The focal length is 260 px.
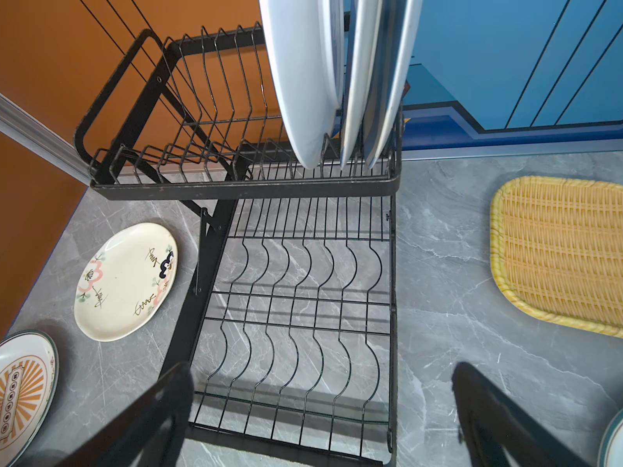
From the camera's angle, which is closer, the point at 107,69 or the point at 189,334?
the point at 189,334

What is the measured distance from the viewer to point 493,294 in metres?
0.348

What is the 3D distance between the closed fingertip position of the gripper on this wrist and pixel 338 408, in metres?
0.295

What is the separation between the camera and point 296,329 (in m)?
0.394

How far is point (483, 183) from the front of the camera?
41.7cm

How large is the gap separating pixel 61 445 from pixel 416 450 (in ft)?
1.655

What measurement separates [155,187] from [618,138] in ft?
2.241

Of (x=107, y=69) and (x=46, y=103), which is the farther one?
(x=46, y=103)

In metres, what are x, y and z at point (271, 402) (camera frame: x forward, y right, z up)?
(0.363, -0.054, -0.214)

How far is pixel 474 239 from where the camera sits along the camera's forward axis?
0.384m

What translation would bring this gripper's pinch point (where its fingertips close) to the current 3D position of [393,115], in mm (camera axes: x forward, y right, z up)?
(35, 37, 105)

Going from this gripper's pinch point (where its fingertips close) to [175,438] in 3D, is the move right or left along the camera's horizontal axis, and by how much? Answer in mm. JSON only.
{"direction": "left", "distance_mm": 48}

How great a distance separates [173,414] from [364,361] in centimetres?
31.3

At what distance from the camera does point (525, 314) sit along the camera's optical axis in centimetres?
33.2

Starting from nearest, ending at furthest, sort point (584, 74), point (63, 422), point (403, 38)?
point (403, 38) → point (584, 74) → point (63, 422)

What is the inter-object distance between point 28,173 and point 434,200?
83.7 cm

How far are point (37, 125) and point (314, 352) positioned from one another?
2.385ft

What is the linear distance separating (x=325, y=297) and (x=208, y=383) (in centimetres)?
20.5

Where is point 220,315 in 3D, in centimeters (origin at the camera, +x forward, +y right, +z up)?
(43.3, -14.5, -12.2)

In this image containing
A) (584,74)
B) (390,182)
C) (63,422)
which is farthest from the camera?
(63,422)

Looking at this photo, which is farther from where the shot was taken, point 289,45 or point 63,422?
point 63,422

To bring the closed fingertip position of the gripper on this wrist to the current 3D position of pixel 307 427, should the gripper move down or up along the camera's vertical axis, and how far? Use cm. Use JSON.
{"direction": "down", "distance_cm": 18.2}

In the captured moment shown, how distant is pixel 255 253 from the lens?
465 mm

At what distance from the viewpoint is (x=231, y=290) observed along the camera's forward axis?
446 millimetres

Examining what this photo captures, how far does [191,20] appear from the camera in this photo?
0.359m

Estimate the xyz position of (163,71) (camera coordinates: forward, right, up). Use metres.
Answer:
(0.313, -0.173, 0.178)

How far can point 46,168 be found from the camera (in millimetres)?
624
